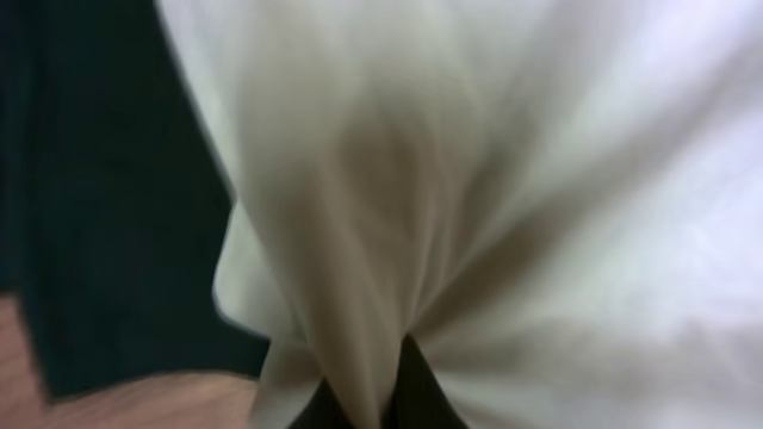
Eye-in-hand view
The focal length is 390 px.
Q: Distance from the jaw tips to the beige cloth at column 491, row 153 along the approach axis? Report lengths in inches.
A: 2.1 in
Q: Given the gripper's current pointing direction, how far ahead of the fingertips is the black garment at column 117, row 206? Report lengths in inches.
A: 1.6 in
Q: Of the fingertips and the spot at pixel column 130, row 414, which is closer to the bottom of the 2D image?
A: the spot at pixel column 130, row 414
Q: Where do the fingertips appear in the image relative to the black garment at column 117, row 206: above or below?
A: below
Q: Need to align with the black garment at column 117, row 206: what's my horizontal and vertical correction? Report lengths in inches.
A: 3.3 in to the left / 0.9 in up
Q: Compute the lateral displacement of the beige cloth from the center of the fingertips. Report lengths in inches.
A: 1.5 in to the right
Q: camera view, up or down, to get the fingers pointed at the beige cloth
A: up
